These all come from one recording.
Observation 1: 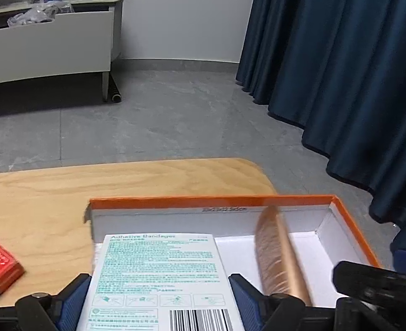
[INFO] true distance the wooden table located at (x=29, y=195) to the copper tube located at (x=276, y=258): 23.5 centimetres.
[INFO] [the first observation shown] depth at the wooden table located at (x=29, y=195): 26.8 centimetres.
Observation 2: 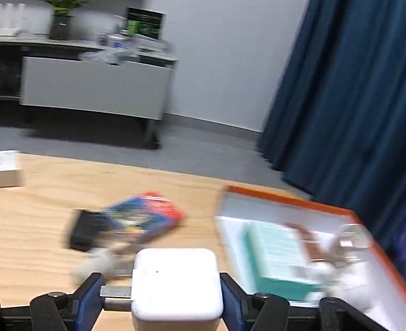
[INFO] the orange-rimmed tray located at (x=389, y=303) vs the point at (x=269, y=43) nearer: The orange-rimmed tray located at (x=389, y=303).
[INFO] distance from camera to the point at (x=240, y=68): 174.7 centimetres.
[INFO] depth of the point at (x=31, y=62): 101.0 centimetres.
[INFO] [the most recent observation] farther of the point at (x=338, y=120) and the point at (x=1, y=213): The point at (x=338, y=120).
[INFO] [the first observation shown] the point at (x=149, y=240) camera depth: 16.6 centimetres.
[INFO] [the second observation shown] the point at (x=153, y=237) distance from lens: 33.3 centimetres.
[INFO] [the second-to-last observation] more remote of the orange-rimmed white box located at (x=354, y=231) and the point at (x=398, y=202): The point at (x=398, y=202).
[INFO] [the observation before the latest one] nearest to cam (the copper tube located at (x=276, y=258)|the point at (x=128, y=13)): The copper tube located at (x=276, y=258).
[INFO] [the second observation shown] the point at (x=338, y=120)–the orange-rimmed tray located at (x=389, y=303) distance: 123.3 centimetres.
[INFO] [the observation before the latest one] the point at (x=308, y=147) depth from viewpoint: 126.3 centimetres.
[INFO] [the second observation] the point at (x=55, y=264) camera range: 25.8 centimetres.
